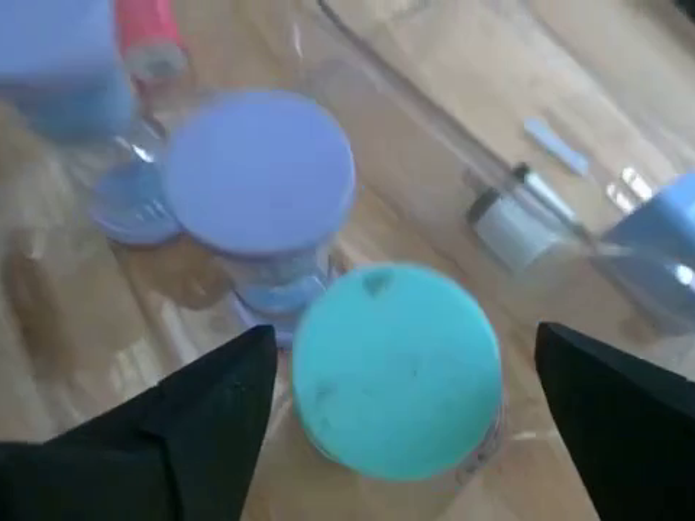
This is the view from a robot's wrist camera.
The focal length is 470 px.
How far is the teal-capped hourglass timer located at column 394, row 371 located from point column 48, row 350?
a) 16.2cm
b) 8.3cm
a) 16.2cm
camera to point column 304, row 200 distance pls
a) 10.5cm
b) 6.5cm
a) 10.5cm
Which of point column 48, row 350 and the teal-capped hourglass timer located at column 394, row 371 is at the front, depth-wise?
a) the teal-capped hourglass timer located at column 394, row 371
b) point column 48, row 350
a) the teal-capped hourglass timer located at column 394, row 371
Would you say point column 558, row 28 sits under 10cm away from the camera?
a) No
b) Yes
a) No
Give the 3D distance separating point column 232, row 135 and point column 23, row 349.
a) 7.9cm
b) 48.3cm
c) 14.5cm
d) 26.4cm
c) 14.5cm
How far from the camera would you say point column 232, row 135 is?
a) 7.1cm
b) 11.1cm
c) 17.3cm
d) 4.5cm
b) 11.1cm
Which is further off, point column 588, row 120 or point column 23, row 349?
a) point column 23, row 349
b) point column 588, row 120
b) point column 588, row 120
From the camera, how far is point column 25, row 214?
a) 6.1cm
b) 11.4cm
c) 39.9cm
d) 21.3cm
d) 21.3cm
